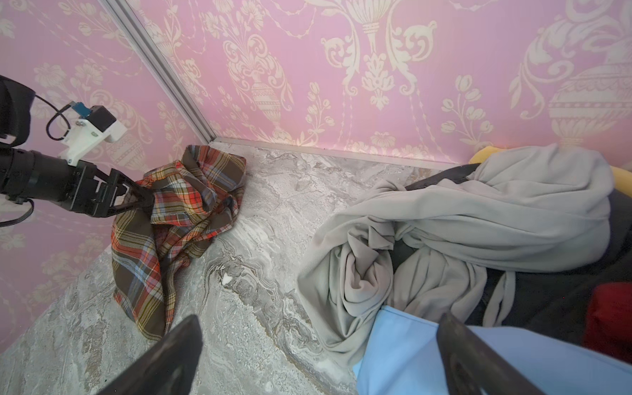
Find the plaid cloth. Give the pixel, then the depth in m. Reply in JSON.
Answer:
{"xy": [181, 211], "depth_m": 0.445}

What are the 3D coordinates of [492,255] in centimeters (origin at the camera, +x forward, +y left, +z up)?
(24.8, -18.3, -5.6)

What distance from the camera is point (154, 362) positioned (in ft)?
0.229

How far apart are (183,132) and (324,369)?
0.740 m

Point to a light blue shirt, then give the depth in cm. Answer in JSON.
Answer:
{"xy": [417, 360], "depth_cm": 19.2}

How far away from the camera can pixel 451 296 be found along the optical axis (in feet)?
0.836

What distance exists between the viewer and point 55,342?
0.452 meters

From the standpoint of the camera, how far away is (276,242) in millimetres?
445

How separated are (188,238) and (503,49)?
1.828 ft

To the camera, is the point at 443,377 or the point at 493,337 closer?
the point at 493,337

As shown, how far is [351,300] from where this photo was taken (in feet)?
0.795

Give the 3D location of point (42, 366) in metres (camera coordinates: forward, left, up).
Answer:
(0.427, 0.478, -0.276)

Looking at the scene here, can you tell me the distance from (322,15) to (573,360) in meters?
0.439

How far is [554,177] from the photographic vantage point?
0.805 ft

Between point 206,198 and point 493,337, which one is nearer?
point 493,337

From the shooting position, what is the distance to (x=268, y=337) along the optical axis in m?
0.344

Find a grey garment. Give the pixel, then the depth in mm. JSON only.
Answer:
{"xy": [491, 211], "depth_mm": 243}

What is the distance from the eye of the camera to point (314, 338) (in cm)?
32.6

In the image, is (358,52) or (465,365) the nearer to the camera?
(465,365)

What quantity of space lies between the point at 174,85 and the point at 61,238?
452mm
